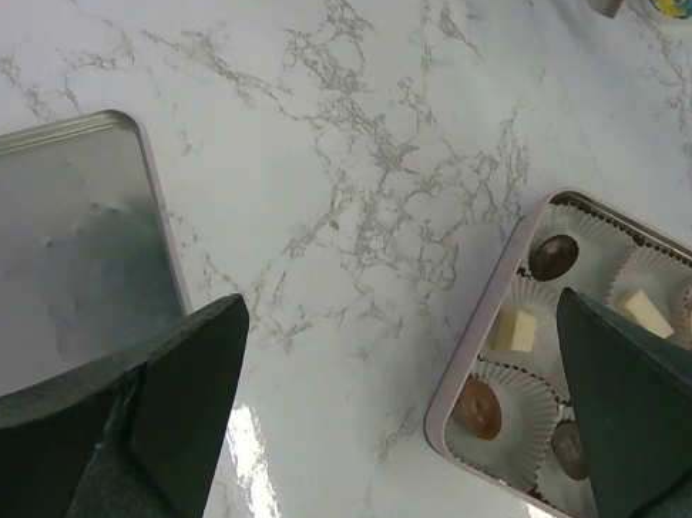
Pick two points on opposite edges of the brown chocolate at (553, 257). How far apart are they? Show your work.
True size ≈ 2.6 cm
Endpoints: (540, 244), (567, 271)
Size in the image = sqrt((567 - 540)^2 + (271 - 244)^2) = 38 px
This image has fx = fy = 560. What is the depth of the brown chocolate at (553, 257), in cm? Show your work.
Depth = focal length * true size / size in the image = 560 * 2.6 / 38 = 38.3 cm
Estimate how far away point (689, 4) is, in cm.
46.4
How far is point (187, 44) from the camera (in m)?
0.41
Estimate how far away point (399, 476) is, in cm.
34.8
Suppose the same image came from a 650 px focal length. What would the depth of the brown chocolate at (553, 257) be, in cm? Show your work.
Depth = focal length * true size / size in the image = 650 * 2.6 / 38 = 44.5 cm
